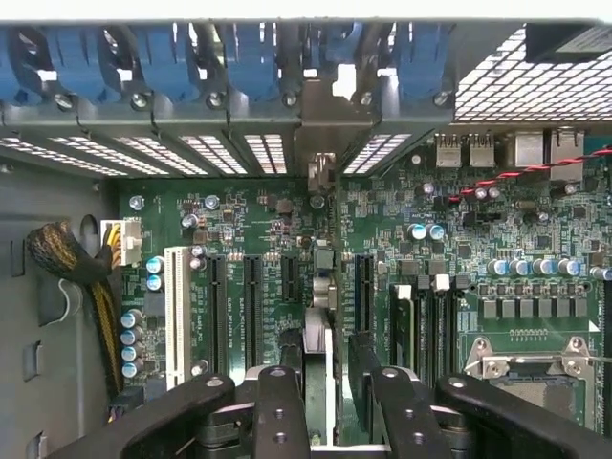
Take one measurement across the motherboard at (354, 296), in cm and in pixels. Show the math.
Real size ≈ 27.3 cm
Opposite edges: (124, 308), (603, 284)
Apparent size = √((603 − 124)² + (308 − 284)²) = 480 px
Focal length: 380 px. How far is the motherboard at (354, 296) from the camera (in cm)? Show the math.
Distance from the camera = focal length × real size / apparent size = 380 × 27.3 / 480 = 21.6 cm
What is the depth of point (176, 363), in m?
0.20
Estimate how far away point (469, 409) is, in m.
0.09
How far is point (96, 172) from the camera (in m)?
0.18
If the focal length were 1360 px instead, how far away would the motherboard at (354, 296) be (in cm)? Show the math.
Distance from the camera = focal length × real size / apparent size = 1360 × 27.3 / 480 = 77.3 cm
